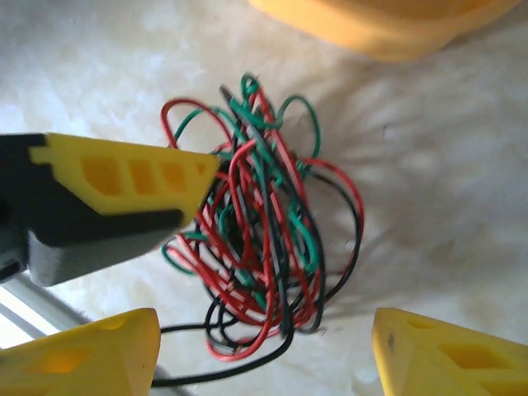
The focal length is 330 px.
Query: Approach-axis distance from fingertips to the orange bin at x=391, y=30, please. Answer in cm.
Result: 8.6 cm.
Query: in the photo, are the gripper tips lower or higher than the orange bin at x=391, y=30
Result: Lower.
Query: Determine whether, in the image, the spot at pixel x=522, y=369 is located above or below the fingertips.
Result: Below.
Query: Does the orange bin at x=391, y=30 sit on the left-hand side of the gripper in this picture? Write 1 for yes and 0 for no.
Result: 0
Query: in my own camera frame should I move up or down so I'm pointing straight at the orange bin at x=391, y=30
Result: Up.
